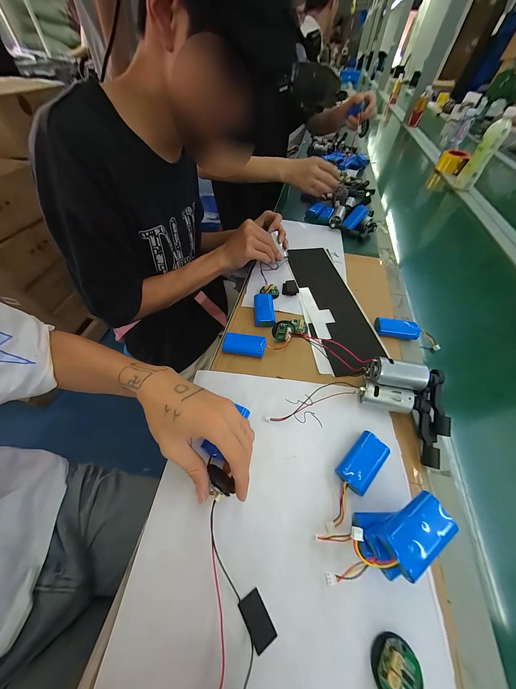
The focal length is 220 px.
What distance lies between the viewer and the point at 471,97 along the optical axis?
1546 mm

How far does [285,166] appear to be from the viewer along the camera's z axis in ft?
2.02

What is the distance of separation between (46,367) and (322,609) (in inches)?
15.92

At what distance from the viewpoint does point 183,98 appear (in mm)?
330

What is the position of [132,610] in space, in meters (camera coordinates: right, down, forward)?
(-0.113, 0.239, 0.201)

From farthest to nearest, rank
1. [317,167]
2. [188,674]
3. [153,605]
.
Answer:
[317,167], [153,605], [188,674]

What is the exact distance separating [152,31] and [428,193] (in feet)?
4.30

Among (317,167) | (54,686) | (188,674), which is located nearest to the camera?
(188,674)

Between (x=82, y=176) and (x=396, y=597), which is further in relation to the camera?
(x=82, y=176)

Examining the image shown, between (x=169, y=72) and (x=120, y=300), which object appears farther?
(x=120, y=300)

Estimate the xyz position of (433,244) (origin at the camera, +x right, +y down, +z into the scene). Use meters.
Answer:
(0.911, -0.519, 1.158)

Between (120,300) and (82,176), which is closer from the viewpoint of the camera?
(82,176)

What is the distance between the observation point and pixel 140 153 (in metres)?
0.33

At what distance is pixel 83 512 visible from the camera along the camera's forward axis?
35.3 centimetres

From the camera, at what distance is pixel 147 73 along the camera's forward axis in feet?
1.07

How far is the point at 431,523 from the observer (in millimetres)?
198

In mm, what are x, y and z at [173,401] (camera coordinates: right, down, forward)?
(-85, 58, 226)

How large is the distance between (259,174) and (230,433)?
0.72 m

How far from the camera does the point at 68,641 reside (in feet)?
0.96

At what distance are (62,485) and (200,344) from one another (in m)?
0.35

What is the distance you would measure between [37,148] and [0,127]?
0.90 m

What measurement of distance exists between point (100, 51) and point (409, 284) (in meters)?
1.70

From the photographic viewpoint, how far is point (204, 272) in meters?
0.44
